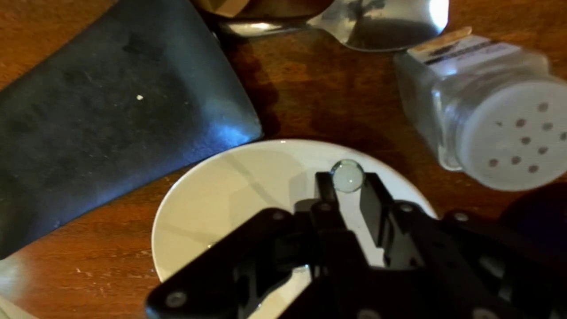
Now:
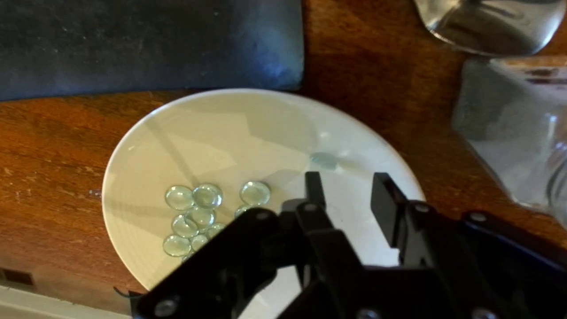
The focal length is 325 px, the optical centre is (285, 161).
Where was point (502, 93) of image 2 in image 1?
[414, 80]
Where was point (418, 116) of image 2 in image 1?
[381, 115]
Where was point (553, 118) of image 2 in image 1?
[437, 93]
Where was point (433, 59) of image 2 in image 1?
[368, 66]
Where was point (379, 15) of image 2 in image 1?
[309, 52]
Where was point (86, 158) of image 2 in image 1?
[139, 244]
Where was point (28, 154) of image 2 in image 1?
[99, 256]
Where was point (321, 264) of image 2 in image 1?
on the gripper
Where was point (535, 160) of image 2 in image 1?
[440, 130]
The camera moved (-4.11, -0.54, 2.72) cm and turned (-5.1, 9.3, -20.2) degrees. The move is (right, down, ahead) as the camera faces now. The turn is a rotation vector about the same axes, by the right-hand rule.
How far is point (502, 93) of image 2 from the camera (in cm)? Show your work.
Match in image 1: (414, 80)
Lens distortion: small
With the camera's turn undone = (414, 80) rotated by (5.1, -9.3, 20.2) degrees = (383, 94)
Parallax in x = 383 - 502 = -119 px
Pixels from centre = 383 - 285 = 98 px
Depth = (focal length * move right - pixels from centre * move ahead) / parallax = (325 * (-4.11) - 98 * 2.72) / (-119) = (-1335.75 - 266.56) / (-119) = -1602.31 / (-119) = 13.5 cm
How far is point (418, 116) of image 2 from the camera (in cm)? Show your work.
Match in image 1: (381, 115)
Lens distortion: small
With the camera's turn undone = (381, 115) rotated by (5.1, -9.3, 20.2) degrees = (342, 114)
Parallax in x = 342 - 418 = -76 px
Pixels from centre = 342 - 285 = 57 px
Depth = (focal length * move right - pixels from centre * move ahead) / parallax = (325 * (-4.11) - 57 * 2.72) / (-76) = (-1335.75 - 155.04) / (-76) = -1490.79 / (-76) = 19.6 cm
